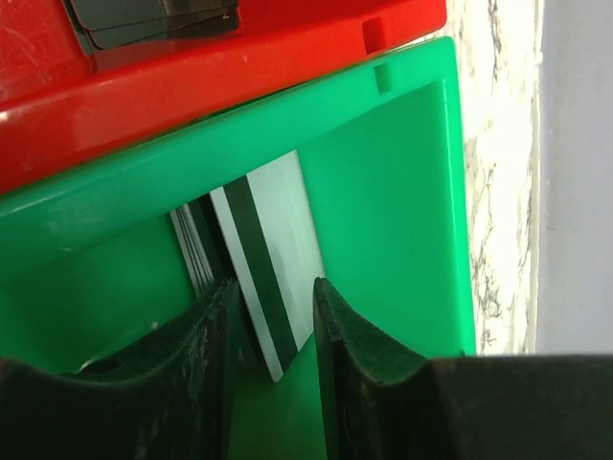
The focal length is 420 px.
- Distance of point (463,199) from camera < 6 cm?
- no
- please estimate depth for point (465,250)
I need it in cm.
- 14.2 cm
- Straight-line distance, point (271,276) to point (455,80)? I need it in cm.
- 9.3 cm
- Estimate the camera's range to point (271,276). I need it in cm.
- 16.3 cm
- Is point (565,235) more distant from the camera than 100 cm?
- no
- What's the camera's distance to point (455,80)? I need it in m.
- 0.119 m
